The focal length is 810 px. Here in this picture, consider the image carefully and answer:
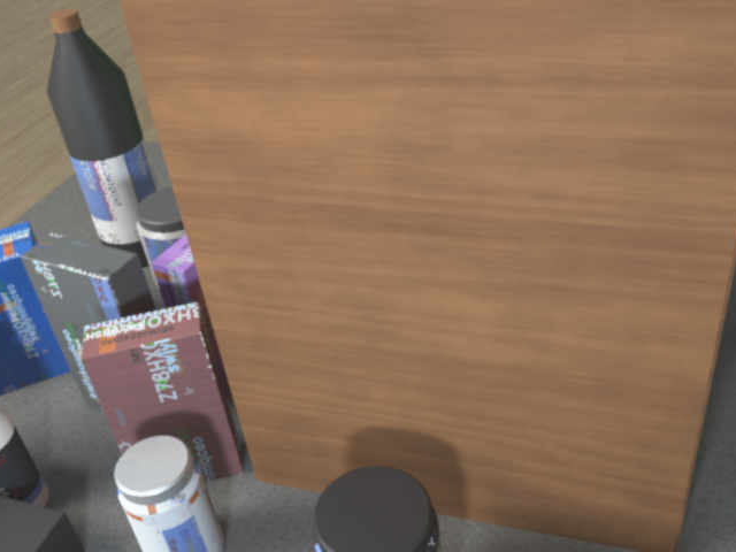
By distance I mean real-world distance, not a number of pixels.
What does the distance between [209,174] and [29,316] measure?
0.393 metres

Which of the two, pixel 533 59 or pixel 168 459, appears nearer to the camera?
pixel 533 59

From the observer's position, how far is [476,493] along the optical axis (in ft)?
2.143

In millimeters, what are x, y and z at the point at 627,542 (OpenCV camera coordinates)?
(202, 208, 635)

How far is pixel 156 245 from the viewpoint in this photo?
3.020 ft

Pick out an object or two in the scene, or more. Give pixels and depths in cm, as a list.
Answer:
- jar (167, 498): 59.5 cm
- box (163, 385): 66.2 cm
- bottle (100, 132): 91.2 cm

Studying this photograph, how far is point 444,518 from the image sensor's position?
68.1cm

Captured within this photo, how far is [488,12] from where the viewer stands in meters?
0.415

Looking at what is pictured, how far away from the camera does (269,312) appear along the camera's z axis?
1.954ft

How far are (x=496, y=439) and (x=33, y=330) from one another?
49.8 cm

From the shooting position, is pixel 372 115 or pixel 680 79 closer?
pixel 680 79

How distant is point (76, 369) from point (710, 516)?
0.587m

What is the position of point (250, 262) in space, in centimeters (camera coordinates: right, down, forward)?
(-8.3, -0.9, 57.1)

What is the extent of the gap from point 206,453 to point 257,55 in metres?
0.384

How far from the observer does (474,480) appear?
64.4 cm

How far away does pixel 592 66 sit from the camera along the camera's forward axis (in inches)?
16.40

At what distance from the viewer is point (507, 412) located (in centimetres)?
58.7

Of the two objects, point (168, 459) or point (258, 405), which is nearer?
point (168, 459)
